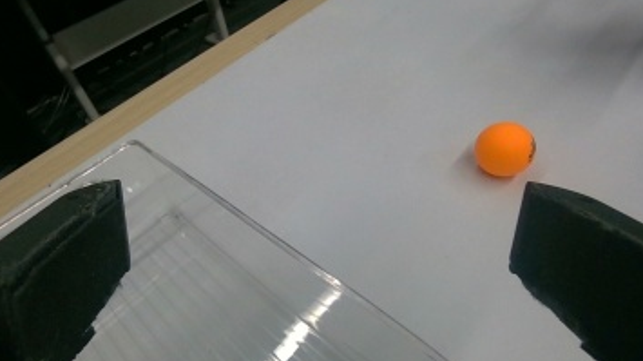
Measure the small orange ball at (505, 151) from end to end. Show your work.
Real size ≈ 3.9 cm
Opposite edges: (505, 122), (505, 175)
Size in pixels = 175 − 122 = 53 px
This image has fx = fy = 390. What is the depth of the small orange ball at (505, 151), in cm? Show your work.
Depth = focal length × real size / size in pixels = 390 × 3.9 / 53 = 28.7 cm
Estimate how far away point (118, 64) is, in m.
2.045
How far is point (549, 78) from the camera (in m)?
0.373
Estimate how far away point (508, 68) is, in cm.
39.5
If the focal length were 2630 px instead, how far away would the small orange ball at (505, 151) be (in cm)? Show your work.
Depth = focal length × real size / size in pixels = 2630 × 3.9 / 53 = 193.5 cm
